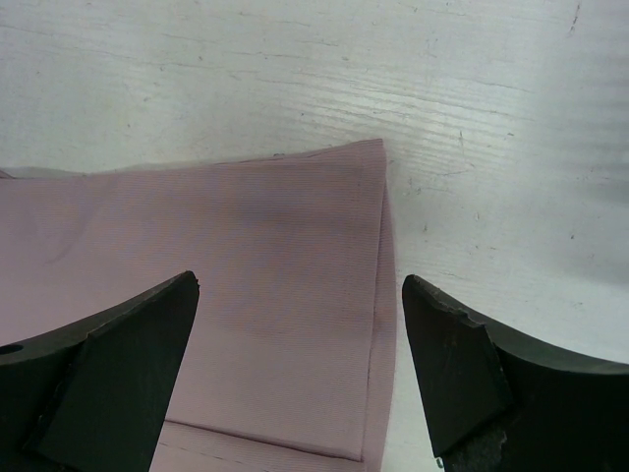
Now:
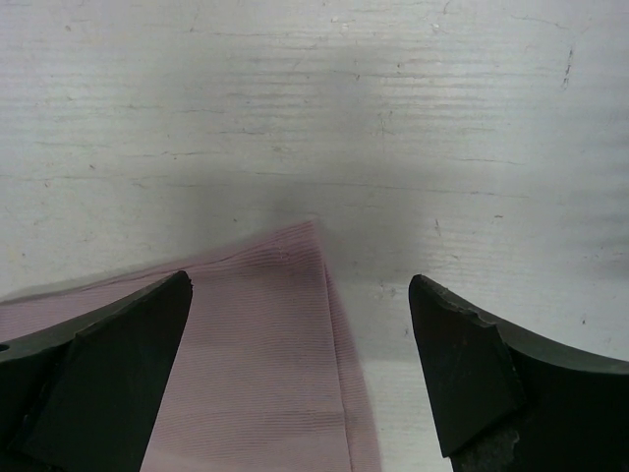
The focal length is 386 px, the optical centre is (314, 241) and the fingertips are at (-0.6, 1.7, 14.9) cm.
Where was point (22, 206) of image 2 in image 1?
[138, 84]
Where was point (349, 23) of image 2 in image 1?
out of view
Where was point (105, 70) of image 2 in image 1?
out of view
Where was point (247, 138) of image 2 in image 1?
[324, 48]
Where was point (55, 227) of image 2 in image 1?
[159, 105]
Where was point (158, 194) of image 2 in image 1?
[247, 85]
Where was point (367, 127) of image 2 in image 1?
[416, 49]
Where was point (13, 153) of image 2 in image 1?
[142, 41]
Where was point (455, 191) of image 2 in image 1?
[478, 109]
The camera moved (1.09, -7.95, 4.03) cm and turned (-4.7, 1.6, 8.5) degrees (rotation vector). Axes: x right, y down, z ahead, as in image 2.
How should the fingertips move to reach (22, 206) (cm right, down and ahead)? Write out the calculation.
In image 1: (138, 84)
Lens distortion: small
Corrected for the turn = (138, 84) rotated by (4.7, -1.6, -8.5) degrees = (93, 74)
Disparity in y = 74 - 206 = -132 px
Pixels from centre = 74 - 241 = -167 px
Depth = (focal length × move down - pixels from centre × move ahead) / disparity = (386 × (-7.95) - (-167) × 4.03) / (-132) = (-3068.7 - (-673.01)) / (-132) = -2395.69 / (-132) = 18.1 cm
Right of the camera ≈ -13.9 cm
Down from the camera ≈ -1.7 cm
Offset = (right, down, depth) - fingertips = (-13.9, -1.7, 18.1) - (-0.6, 1.7, 14.9) = (-13.3, -3.4, 3.2) cm
Would closing now pinch that exact spot? no
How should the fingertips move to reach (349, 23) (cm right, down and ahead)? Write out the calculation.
In image 1: out of view, so can't triangulate
Depth ≈ 14.5 cm
Right of the camera = (x - centre x) × depth / focal length = (349 - 314) × 14.5 / 386 = 1.3 cm
Down from the camera = (y - centre y) × depth / focal length = (23 - 241) × 14.5 / 386 = -8.2 cm
Offset = (right, down, depth) - fingertips = (1.3, -8.2, 14.5) - (-0.6, 1.7, 14.9) = (1.9, -9.9, -0.4) cm
Would closing now pinch that exact spot? no
